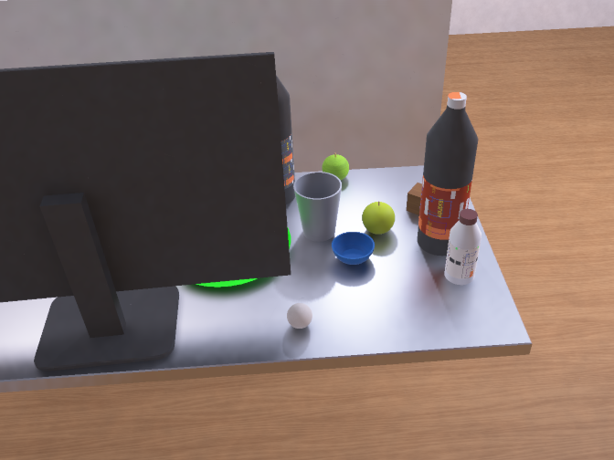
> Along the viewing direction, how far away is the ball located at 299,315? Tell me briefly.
Estimated at 102.8 centimeters.
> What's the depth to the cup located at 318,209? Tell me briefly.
It's about 116.8 centimeters away.
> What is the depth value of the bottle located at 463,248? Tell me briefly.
It's about 106.7 centimeters away.
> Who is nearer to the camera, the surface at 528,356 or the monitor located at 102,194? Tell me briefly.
The monitor located at 102,194 is nearer the lens.
